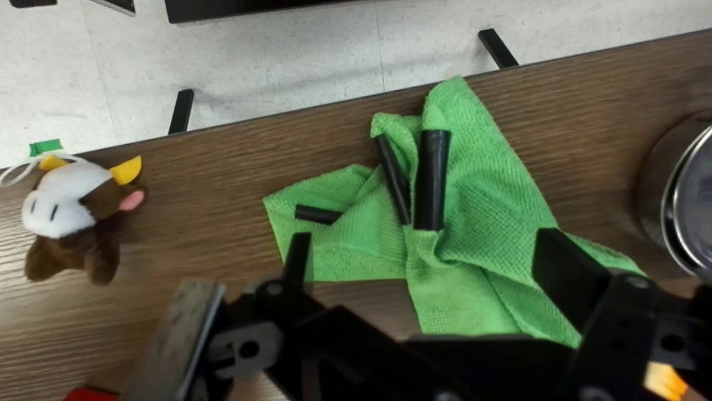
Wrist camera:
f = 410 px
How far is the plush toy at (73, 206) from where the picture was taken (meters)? about 0.212 metres
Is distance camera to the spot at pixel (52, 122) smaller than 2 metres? yep
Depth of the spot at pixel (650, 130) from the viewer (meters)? about 0.235 metres
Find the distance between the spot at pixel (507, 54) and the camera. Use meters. about 0.902 metres
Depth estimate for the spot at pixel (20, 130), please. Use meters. about 0.951 metres
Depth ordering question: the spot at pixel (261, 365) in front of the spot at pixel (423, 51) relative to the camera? yep
